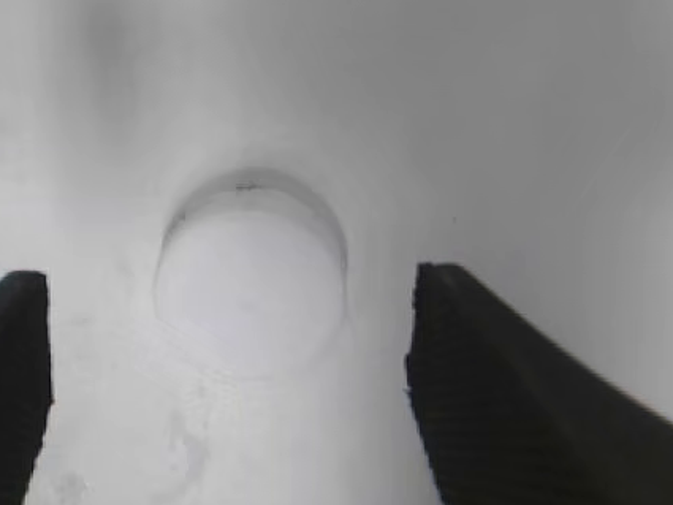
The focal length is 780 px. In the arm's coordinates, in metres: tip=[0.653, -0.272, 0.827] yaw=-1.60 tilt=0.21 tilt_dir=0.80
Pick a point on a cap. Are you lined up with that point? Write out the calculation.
Cap: pixel (250, 271)
Where the gripper would land: (254, 243)
Offset right in the image ≈ -0.001 m
Offset up in the image ≈ -0.007 m
Image right, in the arm's axes = (cos(yaw), sin(yaw)) = (cos(-1.60), sin(-1.60)) = (-0.029, -1.000)
Image up, in the arm's axes = (-sin(yaw), cos(yaw)) = (1.000, -0.029)
Move = offset right × image right + offset up × image up = -0.001 × (-0.029, -1.000) + (-0.007) × (1.000, -0.029) = (-0.007, 0.001) m
Goal = tip + move = (0.653, -0.272) + (-0.007, 0.001) = (0.646, -0.271) m
Distance to move = √((-0.007)² + 0.001²) = 0.007 m
Lined up (within 0.02 m)? 0.007 < 0.02, so yes
